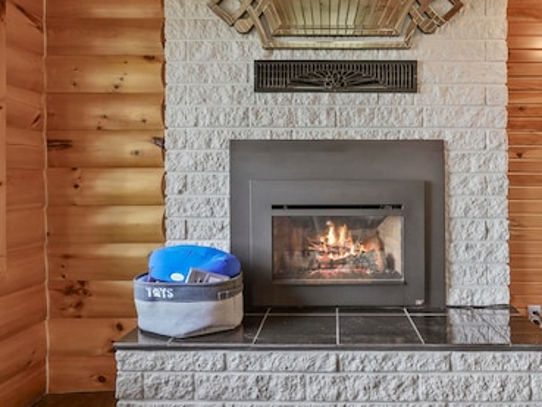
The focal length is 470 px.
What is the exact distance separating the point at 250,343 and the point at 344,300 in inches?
22.2

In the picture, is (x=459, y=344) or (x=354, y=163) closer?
(x=459, y=344)

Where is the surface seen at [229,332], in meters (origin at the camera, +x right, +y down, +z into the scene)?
(-0.16, 0.52, 1.98)

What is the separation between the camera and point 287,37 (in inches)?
88.3

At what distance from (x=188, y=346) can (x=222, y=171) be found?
0.83 meters

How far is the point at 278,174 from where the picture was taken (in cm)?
227

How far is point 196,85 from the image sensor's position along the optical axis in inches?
91.2

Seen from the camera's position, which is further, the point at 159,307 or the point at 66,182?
the point at 66,182

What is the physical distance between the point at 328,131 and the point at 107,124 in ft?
3.60

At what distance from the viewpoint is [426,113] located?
218cm

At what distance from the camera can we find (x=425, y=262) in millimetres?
2205

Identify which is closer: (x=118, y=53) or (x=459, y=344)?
(x=459, y=344)

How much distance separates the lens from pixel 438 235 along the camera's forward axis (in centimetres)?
221

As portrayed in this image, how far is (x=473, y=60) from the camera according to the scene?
7.03ft

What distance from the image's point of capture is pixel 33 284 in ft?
7.90

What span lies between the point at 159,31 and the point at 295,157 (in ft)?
3.06

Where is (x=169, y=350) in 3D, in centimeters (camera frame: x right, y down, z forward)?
(-38, 56, 189)

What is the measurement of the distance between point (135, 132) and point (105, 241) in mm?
564

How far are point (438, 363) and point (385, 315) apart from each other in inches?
15.2

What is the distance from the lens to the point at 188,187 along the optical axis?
7.71 ft

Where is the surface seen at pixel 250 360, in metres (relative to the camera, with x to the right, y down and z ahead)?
(-0.07, 0.60, 1.85)
